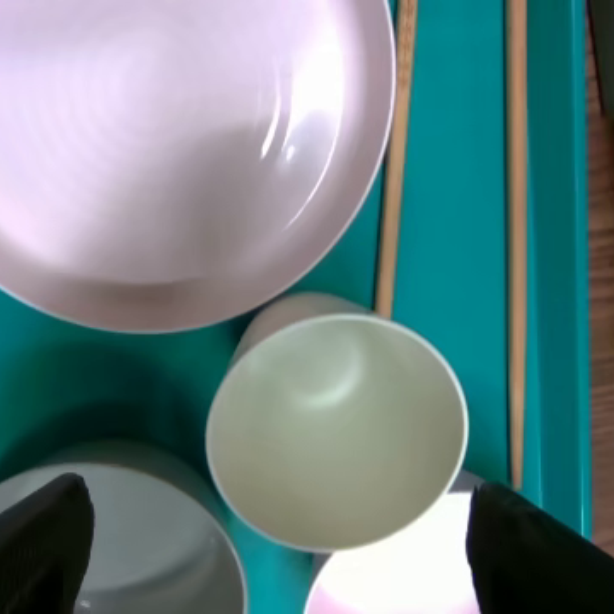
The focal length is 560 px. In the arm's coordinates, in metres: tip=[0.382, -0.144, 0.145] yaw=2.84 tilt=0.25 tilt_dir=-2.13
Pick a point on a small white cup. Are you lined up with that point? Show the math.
Small white cup: at (336, 425)
Where the gripper would land: (261, 333)
Error right in the picture ≈ 0.033 m
Error up in the picture ≈ -0.044 m
Picture right, in the arm's axes = (cos(yaw), sin(yaw)) = (cos(2.84), sin(2.84)) = (-0.955, 0.297)
Picture up, in the arm's axes = (-sin(yaw), cos(yaw)) = (-0.297, -0.955)
Move = error right * picture right + error up * picture up = 0.033 * (-0.955, 0.297) + (-0.044) * (-0.297, -0.955) = (-0.018, 0.052) m
Target = tip + move = (0.382, -0.144) + (-0.018, 0.052) = (0.364, -0.092) m
Distance to move = sqrt((-0.018)^2 + 0.052^2) = 0.055 m
Lined up (within 0.02 m)? 0.055 >= 0.02, so no
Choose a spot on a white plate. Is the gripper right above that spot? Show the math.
White plate: at (128, 139)
Where the gripper would land: (261, 333)
Error right in the picture ≈ -0.052 m
Error up in the picture ≈ 0.072 m
Picture right, in the arm's axes = (cos(yaw), sin(yaw)) = (cos(2.84), sin(2.84)) = (-0.955, 0.297)
Picture up, in the arm's axes = (-sin(yaw), cos(yaw)) = (-0.297, -0.955)
Move = error right * picture right + error up * picture up = -0.052 * (-0.955, 0.297) + 0.072 * (-0.297, -0.955) = (0.028, -0.084) m
Target = tip + move = (0.382, -0.144) + (0.028, -0.084) = (0.410, -0.228) m
Distance to move = sqrt(0.028^2 + (-0.084)^2) = 0.089 m
Lined up (within 0.02 m)? 0.089 >= 0.02, so no
